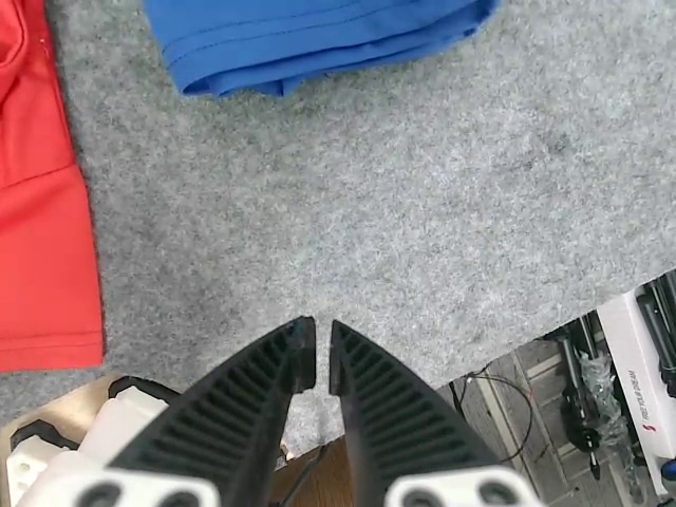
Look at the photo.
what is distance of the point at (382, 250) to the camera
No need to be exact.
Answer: 25 cm
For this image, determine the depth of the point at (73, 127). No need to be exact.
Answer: 22 cm
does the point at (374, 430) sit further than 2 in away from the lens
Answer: yes
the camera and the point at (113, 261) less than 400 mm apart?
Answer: yes
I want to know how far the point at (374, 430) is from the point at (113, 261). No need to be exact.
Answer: 19 cm
